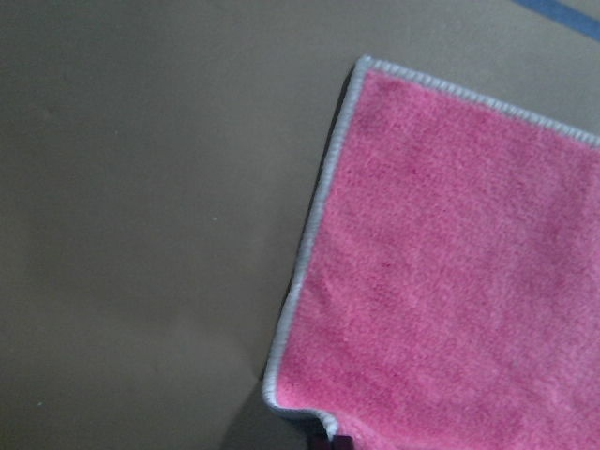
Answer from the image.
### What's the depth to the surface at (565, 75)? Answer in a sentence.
Measured from the camera, the surface at (565, 75) is 22.3 centimetres away.

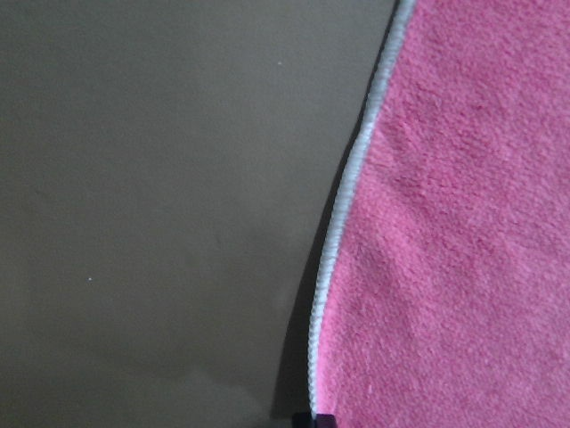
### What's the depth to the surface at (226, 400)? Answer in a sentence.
Measured from the camera, the surface at (226, 400) is 16.9 centimetres away.

